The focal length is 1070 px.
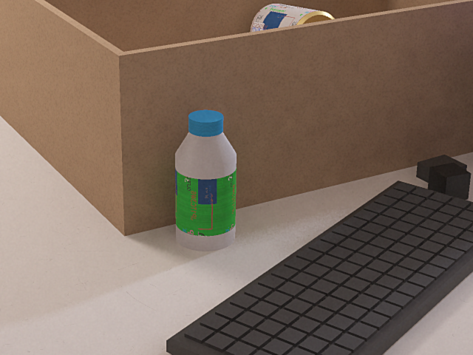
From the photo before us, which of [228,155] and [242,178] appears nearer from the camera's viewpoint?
[228,155]

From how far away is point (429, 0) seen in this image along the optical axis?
145.0 centimetres

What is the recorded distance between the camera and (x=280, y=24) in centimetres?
134.4

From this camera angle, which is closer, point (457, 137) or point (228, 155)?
point (228, 155)

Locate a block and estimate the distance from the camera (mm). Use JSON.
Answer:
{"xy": [450, 180], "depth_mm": 1031}

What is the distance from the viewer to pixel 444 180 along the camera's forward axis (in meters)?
1.032

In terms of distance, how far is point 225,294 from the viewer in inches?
34.58

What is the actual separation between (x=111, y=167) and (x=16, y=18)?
0.811 feet

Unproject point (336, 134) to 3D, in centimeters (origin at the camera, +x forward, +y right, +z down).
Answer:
(105.3, 9.8, -4.2)

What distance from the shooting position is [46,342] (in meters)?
0.810

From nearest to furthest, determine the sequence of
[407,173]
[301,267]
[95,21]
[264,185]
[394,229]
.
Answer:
[301,267] → [394,229] → [264,185] → [407,173] → [95,21]

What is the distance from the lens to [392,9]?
1524 mm

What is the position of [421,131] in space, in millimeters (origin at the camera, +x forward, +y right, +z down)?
(1110, 191, -48)

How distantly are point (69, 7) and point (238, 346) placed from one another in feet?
2.087

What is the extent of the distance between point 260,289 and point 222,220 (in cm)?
10.4

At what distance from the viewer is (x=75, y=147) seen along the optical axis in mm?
1036

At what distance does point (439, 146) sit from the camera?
3.709 ft
